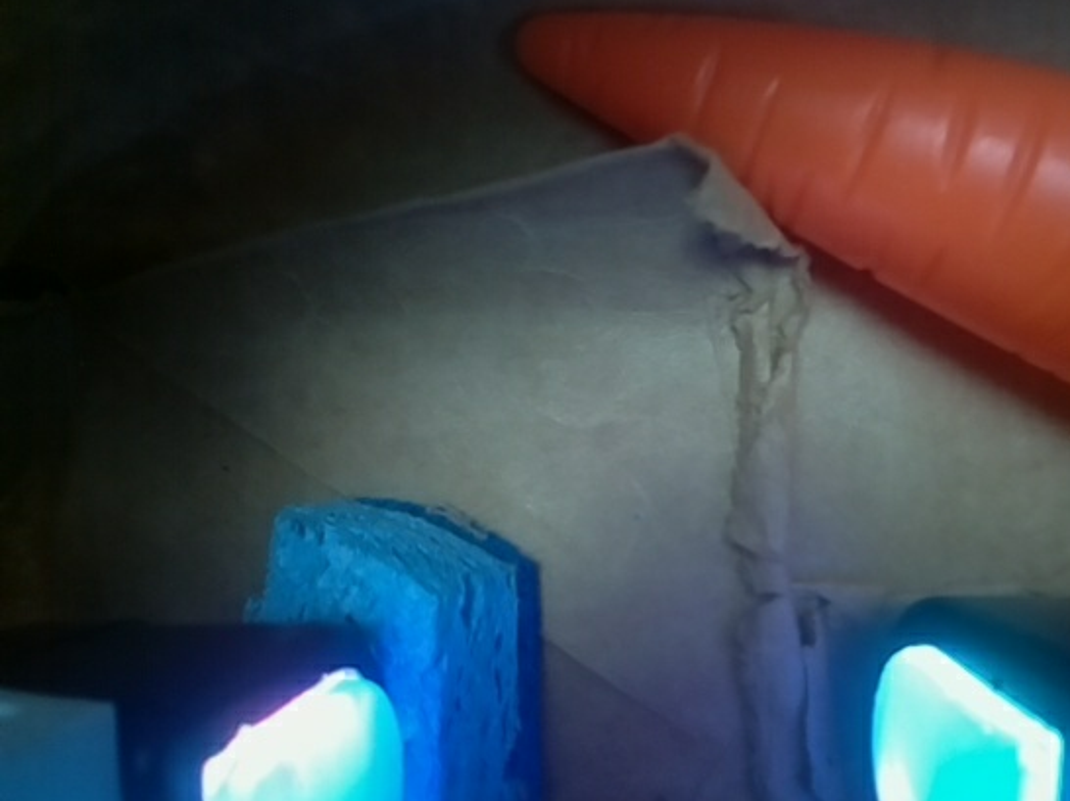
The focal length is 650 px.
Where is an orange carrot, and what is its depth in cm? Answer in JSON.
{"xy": [941, 163], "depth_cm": 6.3}
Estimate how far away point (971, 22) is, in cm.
7.7
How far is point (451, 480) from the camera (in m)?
0.088
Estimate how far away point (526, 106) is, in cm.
8.4
